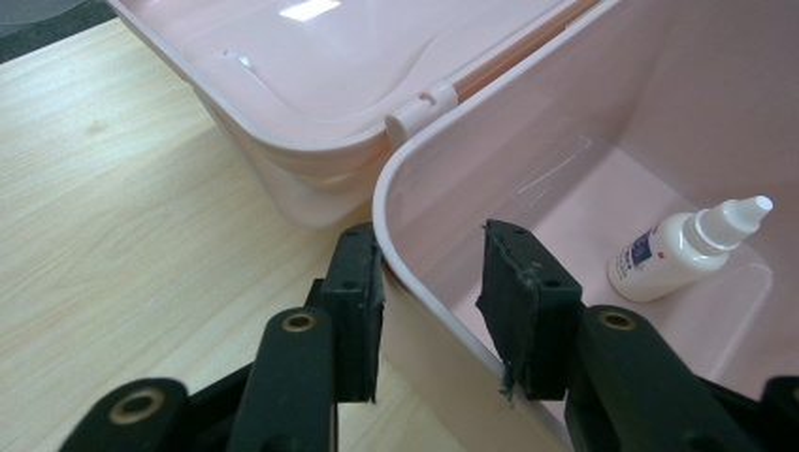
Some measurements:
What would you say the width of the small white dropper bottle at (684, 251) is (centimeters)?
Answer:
3.0 cm.
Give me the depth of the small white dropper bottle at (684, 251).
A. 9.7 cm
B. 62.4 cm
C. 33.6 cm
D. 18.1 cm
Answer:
D
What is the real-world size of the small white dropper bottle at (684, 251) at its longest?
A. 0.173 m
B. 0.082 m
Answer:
B
